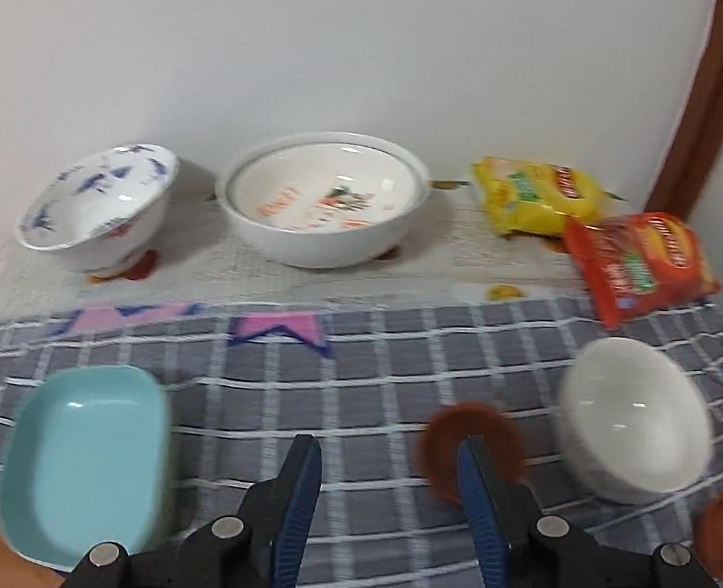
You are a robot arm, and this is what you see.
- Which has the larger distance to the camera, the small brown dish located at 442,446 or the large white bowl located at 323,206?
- The large white bowl.
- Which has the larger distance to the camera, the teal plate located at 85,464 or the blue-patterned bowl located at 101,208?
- The blue-patterned bowl.
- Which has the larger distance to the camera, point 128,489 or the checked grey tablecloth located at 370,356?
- The checked grey tablecloth located at 370,356.
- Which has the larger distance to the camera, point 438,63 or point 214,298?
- Point 438,63.
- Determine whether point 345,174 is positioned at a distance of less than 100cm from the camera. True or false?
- True.
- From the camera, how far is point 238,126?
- 44.4cm.
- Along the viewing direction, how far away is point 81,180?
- 40.2cm.
